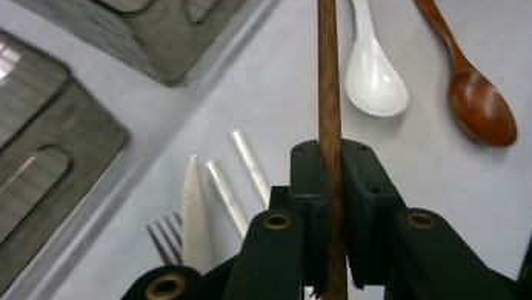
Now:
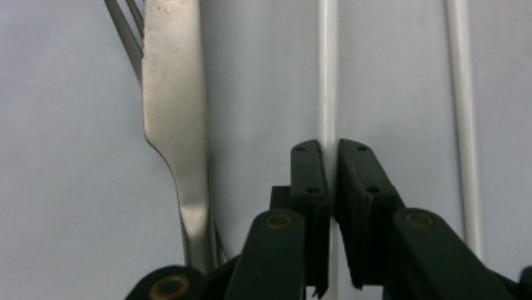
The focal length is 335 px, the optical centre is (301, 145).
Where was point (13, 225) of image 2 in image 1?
out of view
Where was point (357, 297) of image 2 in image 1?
out of view
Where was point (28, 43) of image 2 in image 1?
[105, 282]
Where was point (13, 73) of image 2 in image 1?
out of view
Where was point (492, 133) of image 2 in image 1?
hidden
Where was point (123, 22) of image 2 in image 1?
[164, 255]
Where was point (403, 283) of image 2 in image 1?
on the gripper
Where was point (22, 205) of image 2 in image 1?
out of view
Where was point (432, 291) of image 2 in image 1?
on the gripper
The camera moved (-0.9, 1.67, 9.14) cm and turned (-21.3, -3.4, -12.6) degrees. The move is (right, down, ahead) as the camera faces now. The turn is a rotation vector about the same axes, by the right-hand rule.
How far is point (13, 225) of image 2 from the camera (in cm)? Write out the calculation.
Match in image 1: out of view, so can't triangulate
Depth ≈ 12.7 cm
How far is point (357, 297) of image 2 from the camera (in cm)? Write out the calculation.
Match in image 1: out of view, so can't triangulate
Depth ≈ 12.2 cm
